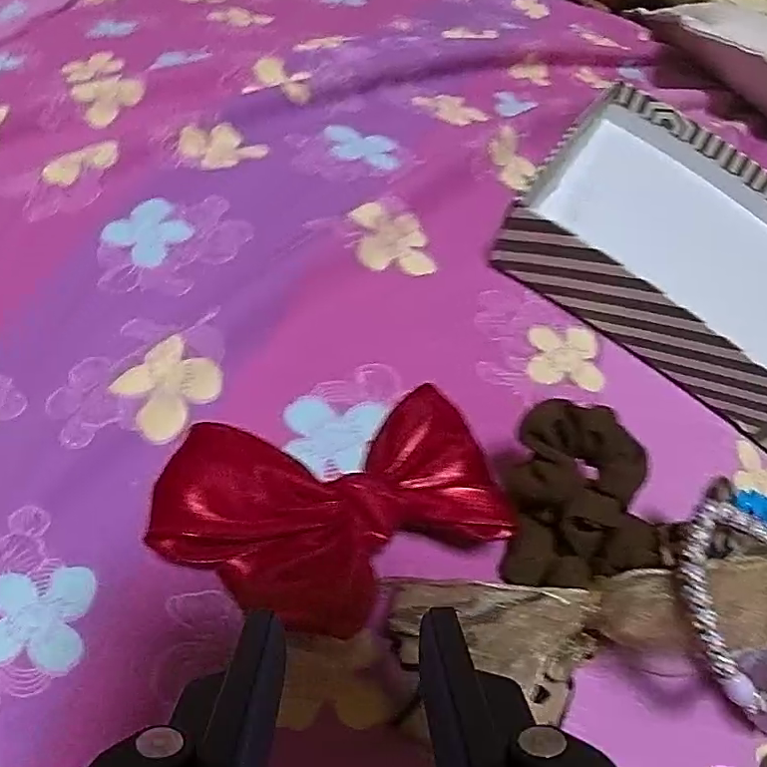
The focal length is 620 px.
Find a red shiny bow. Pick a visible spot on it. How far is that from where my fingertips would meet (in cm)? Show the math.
Where the fingertips would meet: pixel (354, 629), depth ≈ 13.1 cm
Red shiny bow: pixel (290, 545), depth ≈ 16.8 cm
Forward = object depth - fingertip depth = 16.8 - 13.1 = 3.7 cm
Right of the fingertips ≈ -1.8 cm
Down from the fingertips ≈ -1.4 cm
Total distance = sqrt(forward^2 + right^2 + down^2) = sqrt(3.7^2 + (-1.8)^2 + (-1.4)^2) = 4.3 cm
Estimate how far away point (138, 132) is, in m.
0.262
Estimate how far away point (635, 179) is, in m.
0.326
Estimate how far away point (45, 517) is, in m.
0.176
